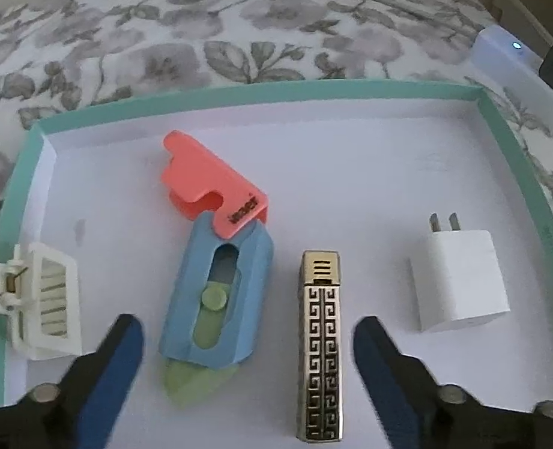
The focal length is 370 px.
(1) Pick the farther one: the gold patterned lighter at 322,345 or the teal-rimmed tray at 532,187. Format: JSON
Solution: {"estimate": "teal-rimmed tray"}
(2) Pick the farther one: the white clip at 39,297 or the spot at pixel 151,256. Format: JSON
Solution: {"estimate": "spot at pixel 151,256"}
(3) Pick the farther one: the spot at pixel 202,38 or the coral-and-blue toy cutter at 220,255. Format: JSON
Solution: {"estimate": "spot at pixel 202,38"}
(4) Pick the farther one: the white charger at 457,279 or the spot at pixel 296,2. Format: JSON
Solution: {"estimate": "spot at pixel 296,2"}
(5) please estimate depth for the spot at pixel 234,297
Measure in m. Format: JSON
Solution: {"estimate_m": 0.15}
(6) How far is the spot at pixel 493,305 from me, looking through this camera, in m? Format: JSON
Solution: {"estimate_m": 0.14}
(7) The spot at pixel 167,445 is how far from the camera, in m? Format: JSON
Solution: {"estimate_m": 0.13}
